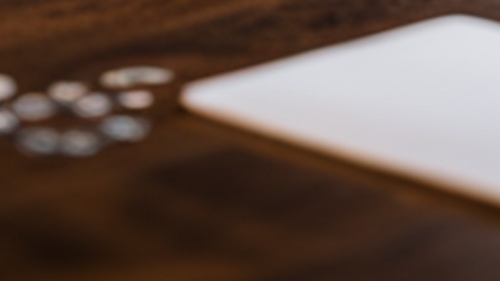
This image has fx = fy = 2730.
**Question:** how far between the small metal washer located at (137,77) and the pile of washers located at (79,114)
(Unit: m) Tell me briefly.
**Answer:** Straight line: 0.05 m.

**Question:** Give an estimate of the overall length of the small metal washer located at (137,77). (Unit: m) Answer in a sentence.
**Answer:** I make the small metal washer located at (137,77) about 0.03 m.

**Question:** Could you estimate how far the pile of washers is from the camera? (Unit: m) Answer in a sentence.
**Answer:** That's 1.21 m.

**Question:** Tell me the distance between the camera and the small metal washer located at (137,77). (Unit: m) Tell me briefly.
**Answer:** 1.25 m, roughly.

